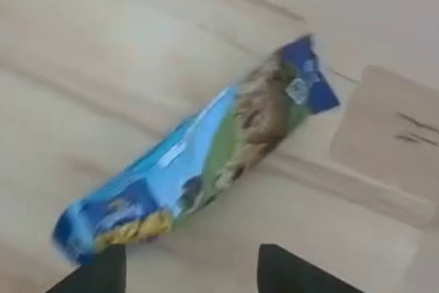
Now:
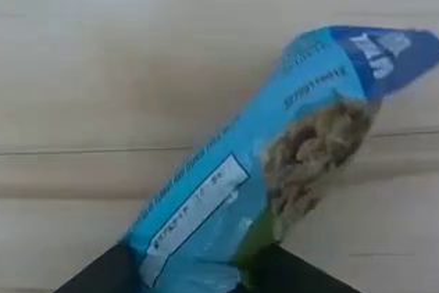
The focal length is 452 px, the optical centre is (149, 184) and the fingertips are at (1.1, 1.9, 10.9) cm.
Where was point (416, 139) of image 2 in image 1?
[301, 164]
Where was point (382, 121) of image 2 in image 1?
[288, 144]
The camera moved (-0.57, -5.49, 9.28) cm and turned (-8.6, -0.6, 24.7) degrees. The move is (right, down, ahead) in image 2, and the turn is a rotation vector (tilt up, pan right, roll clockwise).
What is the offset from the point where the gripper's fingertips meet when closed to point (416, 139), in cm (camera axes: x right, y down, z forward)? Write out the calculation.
In image 1: (301, 164)
Lens distortion: small
Corrected for the turn = (301, 164) rotated by (8.6, 0.6, -24.7) degrees = (273, 32)
Shift in x = 273 - 416 = -143 px
Pixels from centre = 273 - 149 = 124 px
Depth = (focal length · move right - pixels from centre · move ahead) / shift = (452 · (-0.57) - 124 · 9.28) / (-143) = (-257.64 - 1150.72) / (-143) = -1408.36 / (-143) = 9.8 cm
Right of the camera = (x - centre x) · depth / focal length = (416 - 149) · 9.8 / 452 = 5.8 cm
Down from the camera = (y - centre y) · depth / focal length = (139 - 184) · 9.8 / 452 = -1.0 cm
Offset = (right, down, depth) - fingertips = (5.8, -1.0, 9.8) - (1.1, 1.9, 10.9) = (4.7, -2.9, -1.1) cm
Is that point where the fingertips would close? no
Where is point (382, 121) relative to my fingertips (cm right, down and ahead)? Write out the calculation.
In image 1: (288, 144)
Lens distortion: small
Corrected for the turn = (288, 144) rotated by (8.6, 0.6, -24.7) degrees = (253, 18)
Shift in x = 253 - 382 = -129 px
Pixels from centre = 253 - 149 = 104 px
Depth = (focal length · move right - pixels from centre · move ahead) / shift = (452 · (-0.57) - 104 · 9.28) / (-129) = (-257.64 - 965.12) / (-129) = -1222.76 / (-129) = 9.5 cm
Right of the camera = (x - centre x) · depth / focal length = (382 - 149) · 9.5 / 452 = 4.9 cm
Down from the camera = (y - centre y) · depth / focal length = (121 - 184) · 9.5 / 452 = -1.3 cm
Offset = (right, down, depth) - fingertips = (4.9, -1.3, 9.5) - (1.1, 1.9, 10.9) = (3.8, -3.2, -1.4) cm
Is that point where the fingertips would close? no
